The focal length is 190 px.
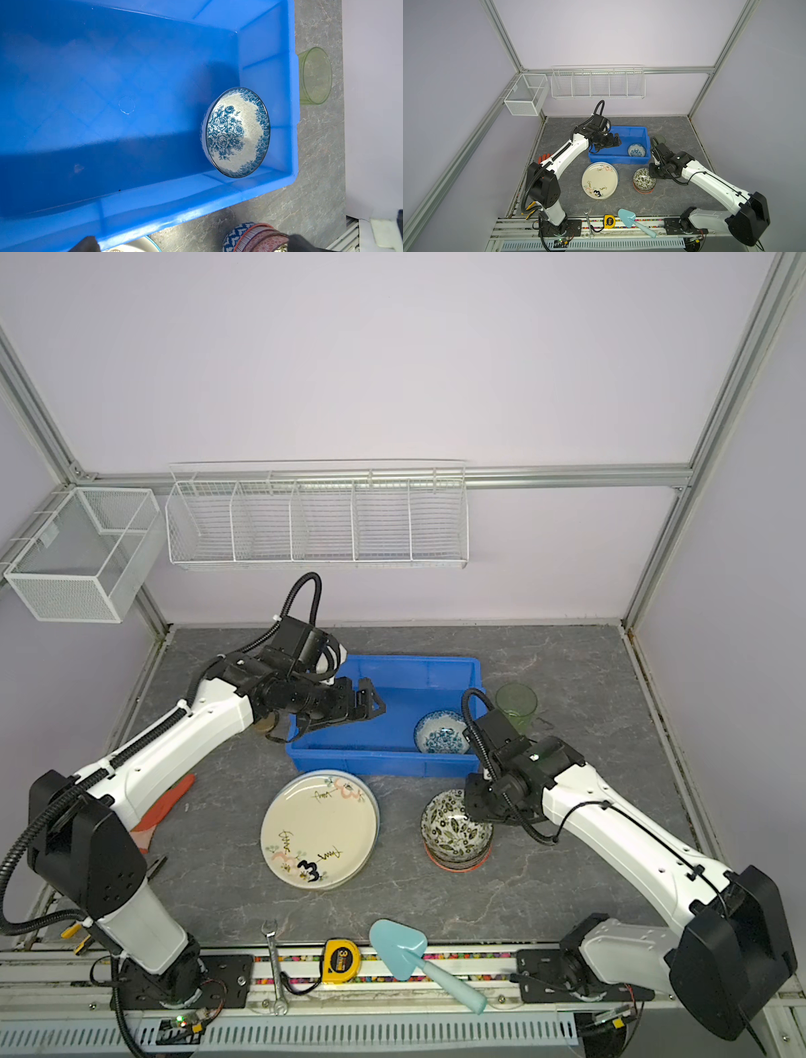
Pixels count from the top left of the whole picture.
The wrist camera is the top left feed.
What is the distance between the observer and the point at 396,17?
487 millimetres

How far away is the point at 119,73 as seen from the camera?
23.9 centimetres

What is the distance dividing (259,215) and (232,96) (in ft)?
0.791

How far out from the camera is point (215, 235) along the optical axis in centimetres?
32.0

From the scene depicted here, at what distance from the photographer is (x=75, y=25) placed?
8.46 inches

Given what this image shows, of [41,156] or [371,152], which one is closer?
[41,156]

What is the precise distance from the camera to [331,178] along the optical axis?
524 millimetres

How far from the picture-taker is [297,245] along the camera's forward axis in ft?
0.284

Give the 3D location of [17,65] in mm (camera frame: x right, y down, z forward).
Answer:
(-189, -57, 186)

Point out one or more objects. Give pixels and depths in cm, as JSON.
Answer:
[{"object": "green cup", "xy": [315, 76], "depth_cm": 31.3}, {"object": "blue-white bowl", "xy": [236, 132], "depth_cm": 31.6}]

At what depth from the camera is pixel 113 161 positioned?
9.14 inches

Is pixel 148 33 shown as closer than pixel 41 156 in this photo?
No

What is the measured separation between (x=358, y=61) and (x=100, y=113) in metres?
0.629

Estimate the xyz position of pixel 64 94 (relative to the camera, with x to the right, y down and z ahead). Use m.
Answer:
(-0.155, -0.033, 0.206)

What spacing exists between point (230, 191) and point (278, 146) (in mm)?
111

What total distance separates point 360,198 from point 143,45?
26.72 inches

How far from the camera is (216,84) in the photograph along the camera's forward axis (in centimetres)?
31.7

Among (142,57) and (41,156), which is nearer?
(41,156)
